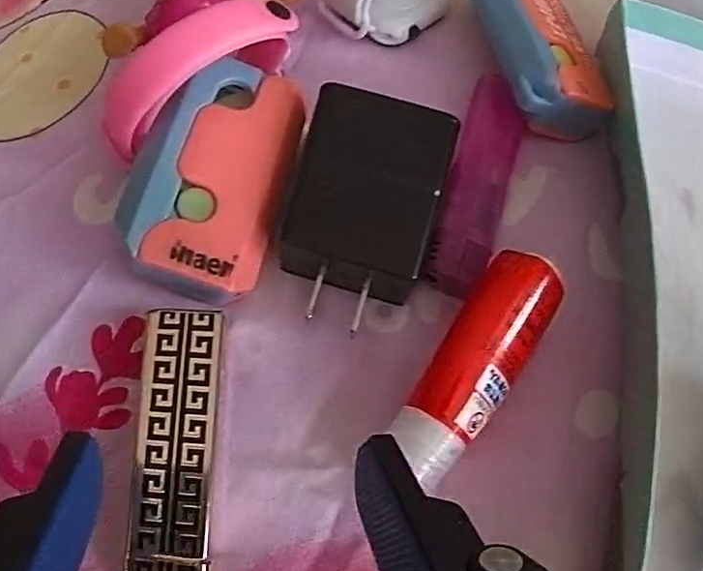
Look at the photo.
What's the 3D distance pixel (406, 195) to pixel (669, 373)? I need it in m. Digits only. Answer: 0.097
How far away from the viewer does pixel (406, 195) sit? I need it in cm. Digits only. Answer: 15.5
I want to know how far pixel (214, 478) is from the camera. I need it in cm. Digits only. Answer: 14.6
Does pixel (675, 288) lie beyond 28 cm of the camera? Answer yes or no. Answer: No
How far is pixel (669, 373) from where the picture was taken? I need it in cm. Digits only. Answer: 16.2
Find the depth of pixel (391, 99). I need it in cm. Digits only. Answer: 16.2
